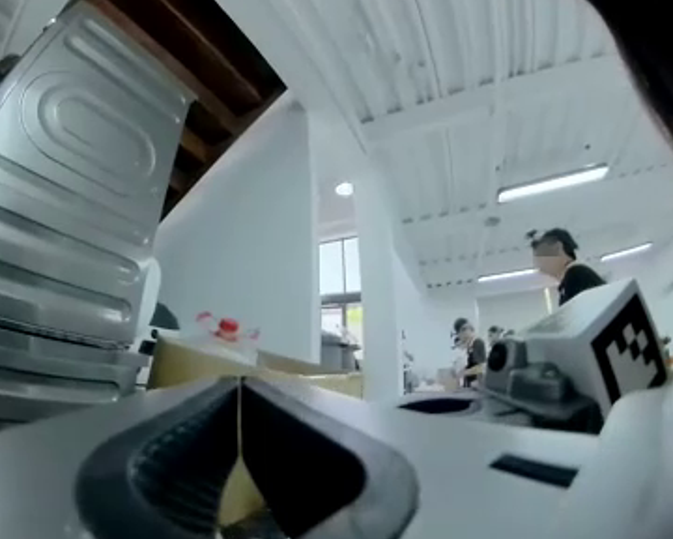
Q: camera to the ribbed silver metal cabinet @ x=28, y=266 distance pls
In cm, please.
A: around 29.8 cm
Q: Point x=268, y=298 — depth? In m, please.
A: around 1.341 m
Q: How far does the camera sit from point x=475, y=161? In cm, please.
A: around 276.7 cm
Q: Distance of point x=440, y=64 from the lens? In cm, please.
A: around 169.0 cm
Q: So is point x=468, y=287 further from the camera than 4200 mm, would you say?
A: yep
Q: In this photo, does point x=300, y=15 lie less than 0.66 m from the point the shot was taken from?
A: nope
